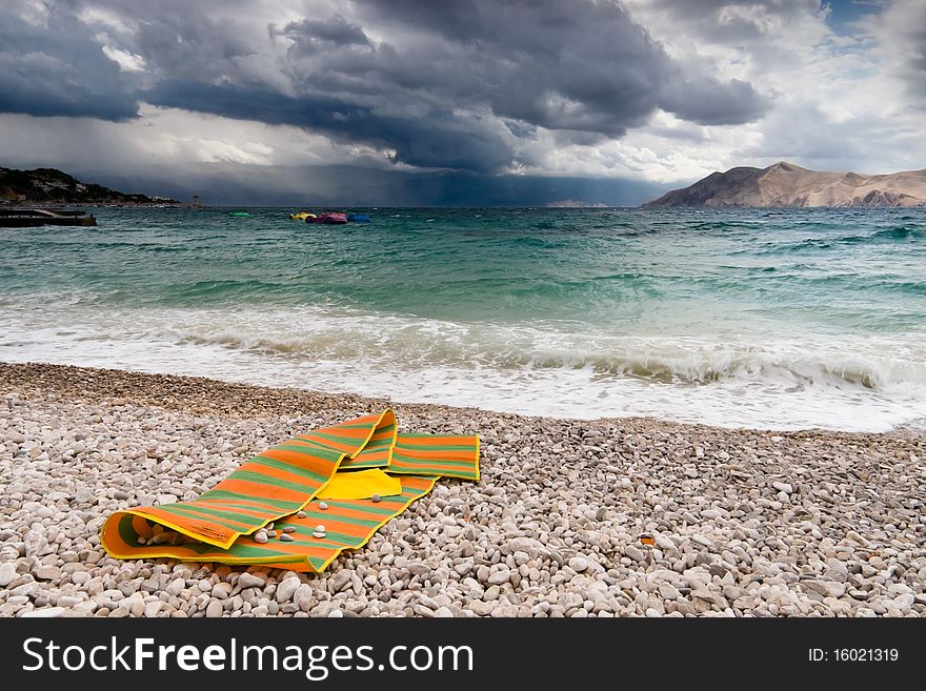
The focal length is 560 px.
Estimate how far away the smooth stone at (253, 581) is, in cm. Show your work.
Opposite edges: (237, 581), (265, 580)
True span: about 13.9 cm
Apparent span = sqrt((265 - 237)^2 + (581 - 580)^2) = 28 px
Depth = focal length * true span / apparent span = 560 * 13.9 / 28 = 278.0 cm
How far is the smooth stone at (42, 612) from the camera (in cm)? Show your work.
Opposite edges: (20, 613), (64, 613)
True span: about 19.1 cm
Apparent span = 64 - 20 = 44 px
Depth = focal length * true span / apparent span = 560 * 19.1 / 44 = 243.1 cm
